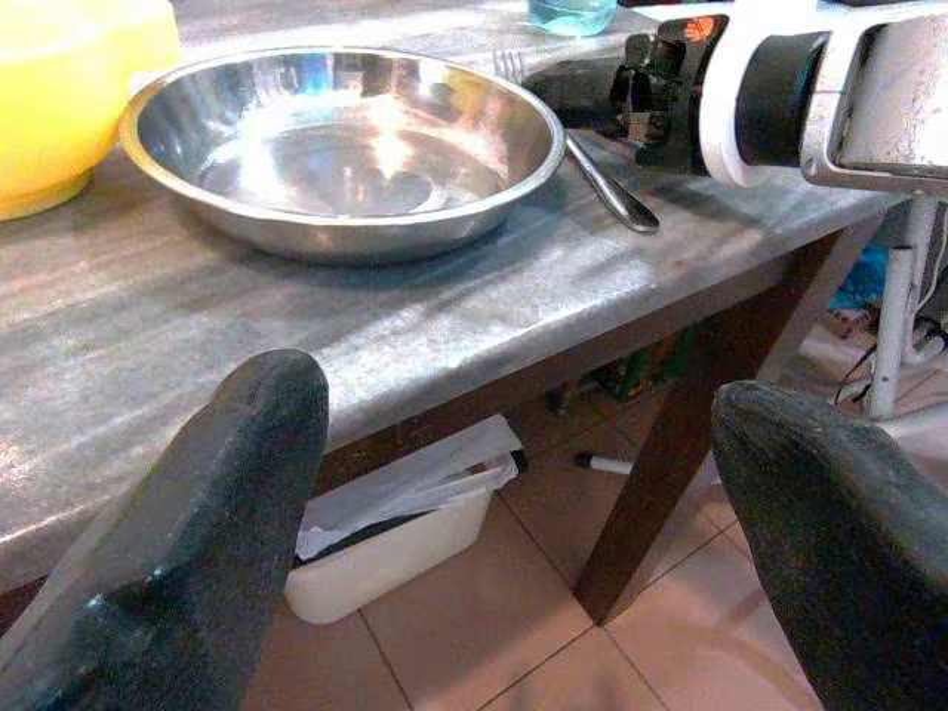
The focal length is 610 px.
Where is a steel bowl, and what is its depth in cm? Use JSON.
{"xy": [320, 154], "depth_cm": 26.4}
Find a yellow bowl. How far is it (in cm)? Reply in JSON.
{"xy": [70, 52], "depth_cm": 18.5}
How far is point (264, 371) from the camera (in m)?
0.086
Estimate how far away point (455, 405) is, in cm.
20.5
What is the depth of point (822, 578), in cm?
7.2
